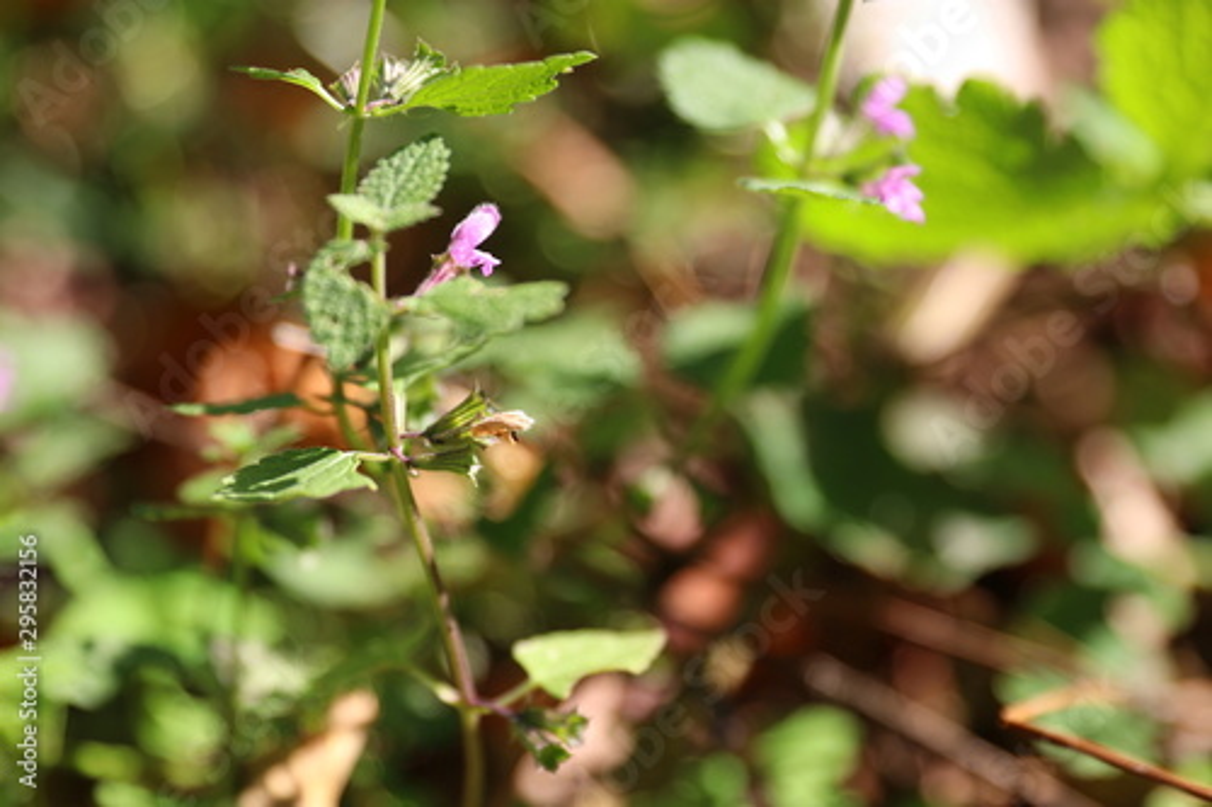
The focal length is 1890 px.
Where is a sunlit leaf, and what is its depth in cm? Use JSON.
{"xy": [495, 86], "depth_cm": 29.5}
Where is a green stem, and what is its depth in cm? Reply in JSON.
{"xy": [430, 558], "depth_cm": 31.4}
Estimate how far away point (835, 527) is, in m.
0.431
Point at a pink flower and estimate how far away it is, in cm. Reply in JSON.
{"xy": [466, 248], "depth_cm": 29.8}
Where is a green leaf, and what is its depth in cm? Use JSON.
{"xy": [997, 190], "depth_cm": 40.7}
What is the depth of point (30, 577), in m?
0.393
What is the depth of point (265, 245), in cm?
54.8
